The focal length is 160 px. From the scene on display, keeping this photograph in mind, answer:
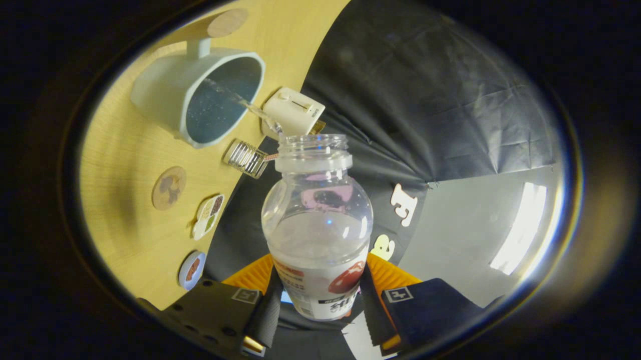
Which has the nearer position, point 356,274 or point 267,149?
point 356,274

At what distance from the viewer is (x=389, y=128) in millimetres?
987

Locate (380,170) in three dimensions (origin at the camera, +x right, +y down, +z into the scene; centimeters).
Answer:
(43.7, -13.9, 121.6)

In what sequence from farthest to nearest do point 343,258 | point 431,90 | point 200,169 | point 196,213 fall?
point 431,90
point 196,213
point 200,169
point 343,258

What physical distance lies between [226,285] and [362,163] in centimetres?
115.6

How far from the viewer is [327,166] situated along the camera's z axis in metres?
0.080

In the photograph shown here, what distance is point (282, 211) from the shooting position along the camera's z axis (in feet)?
0.280

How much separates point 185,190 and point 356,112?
1015mm

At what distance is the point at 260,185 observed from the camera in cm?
81.7

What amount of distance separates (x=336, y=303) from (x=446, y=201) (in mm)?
1839

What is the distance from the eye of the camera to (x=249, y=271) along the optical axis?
0.311 feet

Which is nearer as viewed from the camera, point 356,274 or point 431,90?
point 356,274

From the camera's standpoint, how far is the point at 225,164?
0.394 meters

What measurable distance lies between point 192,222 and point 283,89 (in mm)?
504

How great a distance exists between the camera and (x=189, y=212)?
28.7cm

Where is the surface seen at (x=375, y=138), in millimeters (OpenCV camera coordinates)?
(382, -411, 1131)

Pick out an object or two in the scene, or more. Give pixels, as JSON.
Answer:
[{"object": "thin clear stream", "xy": [245, 102]}, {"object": "pale mug", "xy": [201, 95]}, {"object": "clear plastic bottle", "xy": [317, 225]}, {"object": "round brown coaster", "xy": [169, 187]}, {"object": "wooden table", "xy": [125, 150]}, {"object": "small ribbed glass", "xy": [245, 158]}]

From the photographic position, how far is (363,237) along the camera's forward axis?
0.087m
